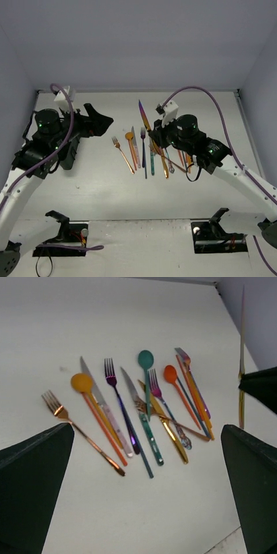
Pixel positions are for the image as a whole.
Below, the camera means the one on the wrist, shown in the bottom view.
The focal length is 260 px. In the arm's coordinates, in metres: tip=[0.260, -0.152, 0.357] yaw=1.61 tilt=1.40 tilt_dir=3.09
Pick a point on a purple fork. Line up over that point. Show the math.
Purple fork: pixel (121, 408)
Spot straight below the gripper: (51, 496)
Offset right in the image ≈ 0.103 m
Offset up in the image ≈ 0.184 m
Image right, in the arm's axes = (cos(yaw), sin(yaw)) = (cos(1.61), sin(1.61)) = (-0.039, 0.999)
Image up, in the arm's axes = (-sin(yaw), cos(yaw)) = (-0.999, -0.039)
Move = offset right × image right + offset up × image up = 0.103 × (-0.039, 0.999) + 0.184 × (-0.999, -0.039) = (-0.188, 0.096) m
New position = tip + move = (0.260, -0.152) + (-0.188, 0.096) = (0.072, -0.056) m
Length of the move = √((-0.188)² + 0.096²) = 0.211 m
Lined up already (within 0.02 m)? 0.211 ≥ 0.02, so no
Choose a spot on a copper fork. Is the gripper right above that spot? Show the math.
Copper fork: pixel (80, 432)
Spot straight below the gripper: (51, 496)
Offset right in the image ≈ 0.028 m
Offset up in the image ≈ 0.116 m
Image right, in the arm's axes = (cos(yaw), sin(yaw)) = (cos(1.61), sin(1.61)) = (-0.039, 0.999)
Image up, in the arm's axes = (-sin(yaw), cos(yaw)) = (-0.999, -0.039)
Move = offset right × image right + offset up × image up = 0.028 × (-0.039, 0.999) + 0.116 × (-0.999, -0.039) = (-0.117, 0.023) m
New position = tip + move = (0.260, -0.152) + (-0.117, 0.023) = (0.143, -0.129) m
Length of the move = √((-0.117)² + 0.023²) = 0.119 m
Lined up (within 0.02 m)? 0.119 ≥ 0.02, so no
